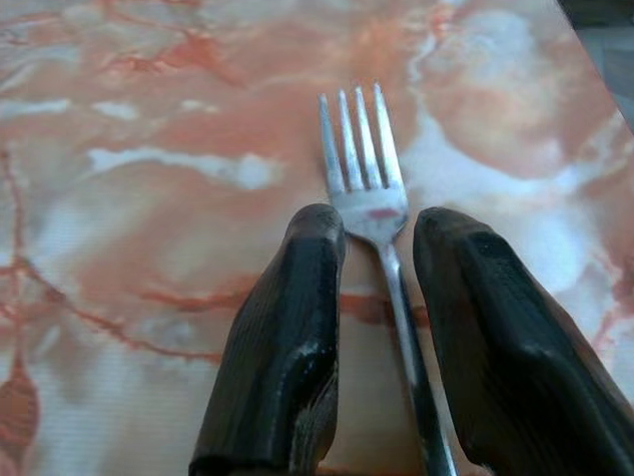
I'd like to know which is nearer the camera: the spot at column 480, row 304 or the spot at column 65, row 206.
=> spot at column 480, row 304
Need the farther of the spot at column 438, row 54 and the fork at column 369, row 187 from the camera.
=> spot at column 438, row 54
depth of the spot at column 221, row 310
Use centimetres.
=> 11.6
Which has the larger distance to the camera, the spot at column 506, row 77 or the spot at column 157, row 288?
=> spot at column 506, row 77
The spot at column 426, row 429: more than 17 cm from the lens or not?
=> No
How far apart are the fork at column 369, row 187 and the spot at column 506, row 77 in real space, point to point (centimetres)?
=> 7.9
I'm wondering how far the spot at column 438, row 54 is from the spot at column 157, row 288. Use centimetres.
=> 14.4
